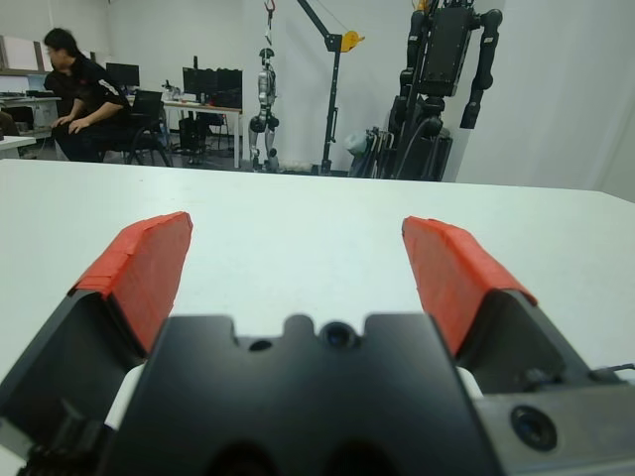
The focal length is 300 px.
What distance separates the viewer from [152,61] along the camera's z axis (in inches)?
168.59

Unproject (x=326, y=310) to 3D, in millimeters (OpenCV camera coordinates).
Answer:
(25, 53, 258)

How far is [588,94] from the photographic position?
2864 millimetres

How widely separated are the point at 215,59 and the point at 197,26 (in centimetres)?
45.7

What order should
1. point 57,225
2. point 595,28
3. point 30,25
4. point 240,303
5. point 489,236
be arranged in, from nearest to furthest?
point 240,303
point 57,225
point 489,236
point 595,28
point 30,25

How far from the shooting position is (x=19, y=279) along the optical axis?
0.258m

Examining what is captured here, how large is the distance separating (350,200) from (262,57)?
144.18 inches

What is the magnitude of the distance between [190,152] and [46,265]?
14.670 ft

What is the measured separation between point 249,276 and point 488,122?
3.773m

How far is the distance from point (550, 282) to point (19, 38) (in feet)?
17.353

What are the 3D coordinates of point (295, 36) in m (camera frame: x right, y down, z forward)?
(-0.041, -2.569, 3.582)

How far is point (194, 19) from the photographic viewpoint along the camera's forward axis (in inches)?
159.76

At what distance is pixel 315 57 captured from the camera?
12.033 feet

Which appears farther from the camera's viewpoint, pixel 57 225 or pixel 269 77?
pixel 269 77

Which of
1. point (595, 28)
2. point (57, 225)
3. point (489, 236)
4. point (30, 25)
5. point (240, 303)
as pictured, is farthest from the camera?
point (30, 25)

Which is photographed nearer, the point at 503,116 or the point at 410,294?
the point at 410,294

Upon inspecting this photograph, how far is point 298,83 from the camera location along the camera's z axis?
380.5 centimetres

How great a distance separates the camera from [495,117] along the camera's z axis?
122.55 inches

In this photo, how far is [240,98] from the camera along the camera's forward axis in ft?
13.164

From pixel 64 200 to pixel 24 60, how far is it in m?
4.587

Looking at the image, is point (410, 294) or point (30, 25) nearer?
point (410, 294)

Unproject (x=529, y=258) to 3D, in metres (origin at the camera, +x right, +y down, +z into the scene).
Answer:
(0.318, 0.012, 0.410)

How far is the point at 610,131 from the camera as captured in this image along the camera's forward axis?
2947mm
